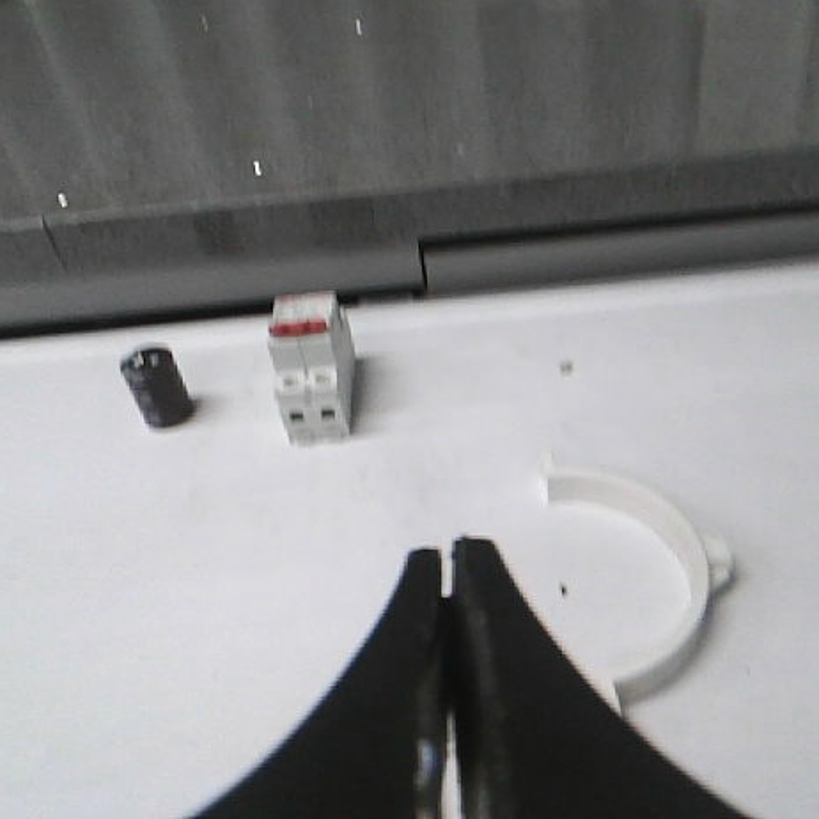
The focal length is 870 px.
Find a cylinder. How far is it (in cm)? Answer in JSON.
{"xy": [151, 371], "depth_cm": 49.6}
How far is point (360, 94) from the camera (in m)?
0.657
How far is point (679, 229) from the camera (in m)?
0.584
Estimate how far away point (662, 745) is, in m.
0.348
